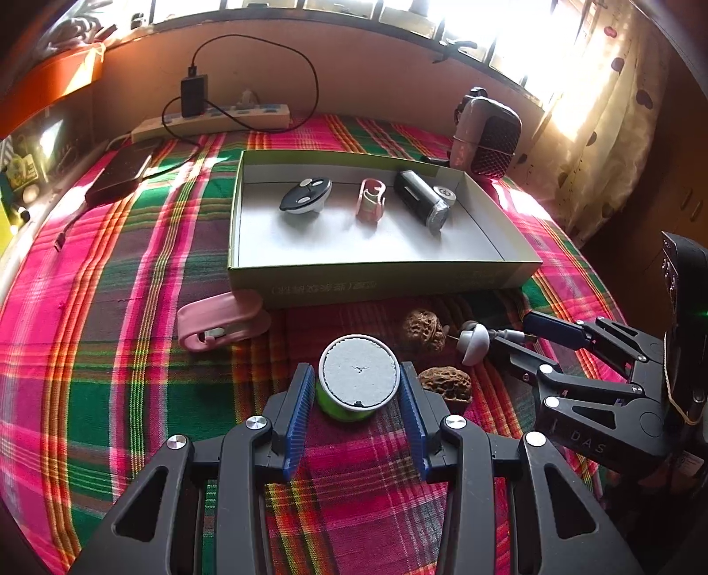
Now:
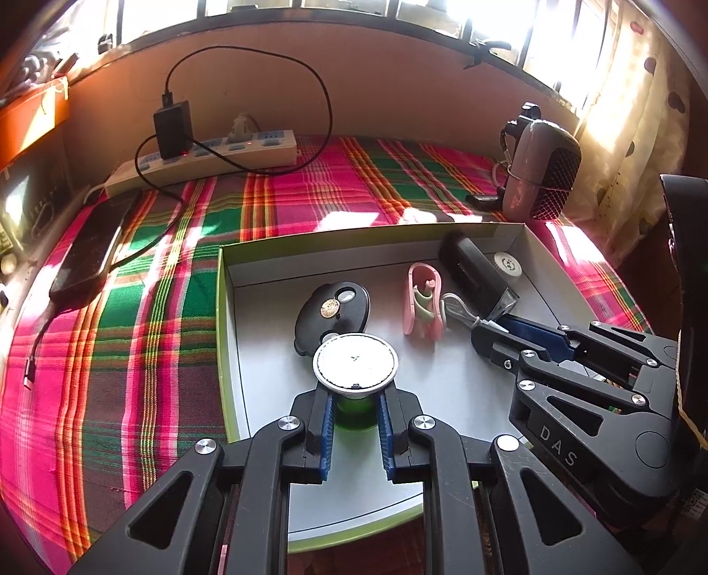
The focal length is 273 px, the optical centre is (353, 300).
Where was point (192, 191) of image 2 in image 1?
[207, 140]
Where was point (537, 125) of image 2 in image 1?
[477, 100]
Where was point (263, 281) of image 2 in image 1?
[261, 181]
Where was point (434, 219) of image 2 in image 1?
hidden
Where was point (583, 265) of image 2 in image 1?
[524, 215]
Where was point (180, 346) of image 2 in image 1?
[199, 212]
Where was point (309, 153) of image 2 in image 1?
[299, 121]
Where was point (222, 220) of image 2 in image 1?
[232, 154]
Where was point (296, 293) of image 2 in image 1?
[283, 188]
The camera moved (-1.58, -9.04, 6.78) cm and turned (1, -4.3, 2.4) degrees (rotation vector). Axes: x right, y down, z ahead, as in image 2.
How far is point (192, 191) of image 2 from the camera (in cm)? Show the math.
Same point in image 1: (207, 140)
Lens distortion: too large to triangulate
Depth by eye ≈ 23.8 cm
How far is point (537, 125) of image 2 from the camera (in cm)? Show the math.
Same point in image 1: (477, 100)
Lens distortion: too large to triangulate
Depth by eye ≈ 18.8 cm
